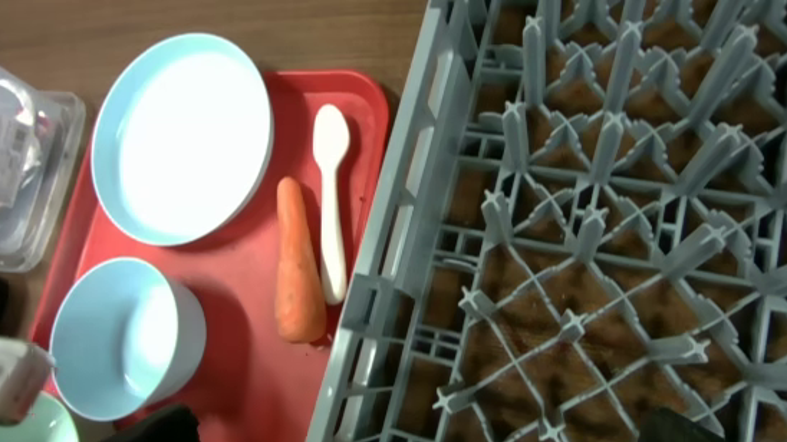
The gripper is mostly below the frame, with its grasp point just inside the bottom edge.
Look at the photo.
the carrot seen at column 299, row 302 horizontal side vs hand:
left
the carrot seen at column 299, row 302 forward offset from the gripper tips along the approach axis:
8 inches
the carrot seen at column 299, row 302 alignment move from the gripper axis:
left 3 inches and down 4 inches
